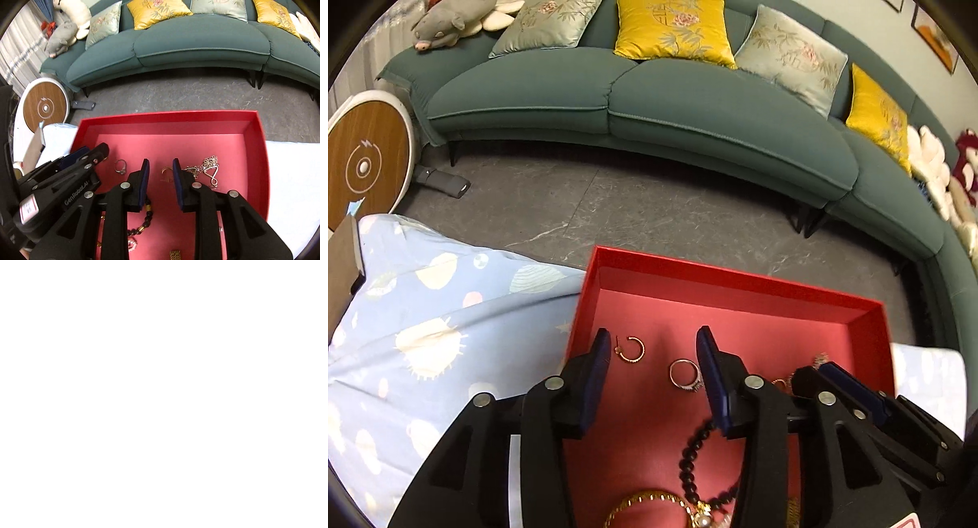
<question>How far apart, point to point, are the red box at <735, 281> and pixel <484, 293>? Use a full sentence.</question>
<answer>The actual distance between the red box at <735, 281> and pixel <484, 293> is close to 170 mm.</answer>
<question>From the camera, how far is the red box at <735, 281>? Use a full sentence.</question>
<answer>The red box at <735, 281> appears at a camera distance of 147 mm.</answer>
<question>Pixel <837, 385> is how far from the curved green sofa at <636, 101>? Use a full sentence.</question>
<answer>The actual distance between the curved green sofa at <636, 101> and pixel <837, 385> is close to 610 mm.</answer>
